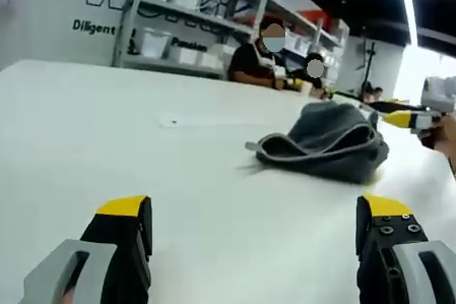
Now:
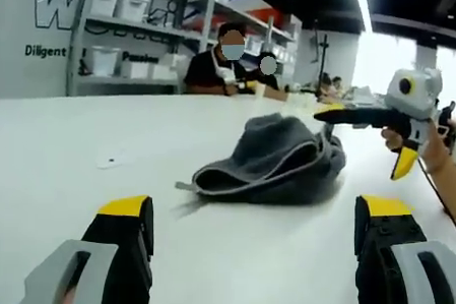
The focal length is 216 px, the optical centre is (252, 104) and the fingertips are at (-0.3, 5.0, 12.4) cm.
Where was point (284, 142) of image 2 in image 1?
[341, 123]
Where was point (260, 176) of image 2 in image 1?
[318, 150]
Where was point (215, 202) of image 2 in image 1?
[275, 168]
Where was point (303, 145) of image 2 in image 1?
[359, 126]
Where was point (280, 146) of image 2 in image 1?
[337, 126]
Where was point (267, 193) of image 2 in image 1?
[323, 166]
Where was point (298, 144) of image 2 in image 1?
[355, 125]
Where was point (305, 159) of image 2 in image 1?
[358, 140]
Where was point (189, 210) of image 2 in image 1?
[251, 172]
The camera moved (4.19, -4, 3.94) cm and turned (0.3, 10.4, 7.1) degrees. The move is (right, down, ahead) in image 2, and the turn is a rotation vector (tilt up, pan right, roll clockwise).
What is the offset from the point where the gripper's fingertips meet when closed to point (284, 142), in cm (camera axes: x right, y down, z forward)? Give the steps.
Same point in image 1: (341, 123)
Lens distortion: small
With the camera's turn undone = (341, 123) rotated by (-0.3, -10.4, -7.1) degrees = (300, 115)
Disparity in y = 115 - 142 = -27 px
Pixels from centre = 115 - 104 = 11 px
Depth = (focal length * move down - pixels from centre * move ahead) / disparity = (216 * (-4) - 11 * 3.94) / (-27) = (-864 - 43.34) / (-27) = -907.34 / (-27) = 33.6 cm
Right of the camera: about 5.1 cm
Down from the camera: about 6.1 cm
Offset = (right, down, depth) - fingertips = (5.1, 6.1, 33.6) - (-0.3, 5.0, 12.4) = (5.4, 1.1, 21.2) cm
Between the fingers? no
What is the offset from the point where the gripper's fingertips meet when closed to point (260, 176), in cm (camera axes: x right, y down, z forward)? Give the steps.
Same point in image 1: (318, 150)
Lens distortion: small
With the camera's turn undone = (318, 150) rotated by (-0.3, -10.4, -7.1) degrees = (282, 144)
Disparity in y = 144 - 176 = -32 px
Pixels from centre = 144 - 104 = 40 px
Depth = (focal length * move down - pixels from centre * move ahead) / disparity = (216 * (-4) - 40 * 3.94) / (-32) = (-864 - 157.6) / (-32) = -1021.6 / (-32) = 31.9 cm
Right of the camera: about 1.2 cm
Down from the camera: about 11.1 cm
Offset = (right, down, depth) - fingertips = (1.2, 11.1, 31.9) - (-0.3, 5.0, 12.4) = (1.5, 6.1, 19.5) cm
Between the fingers? no
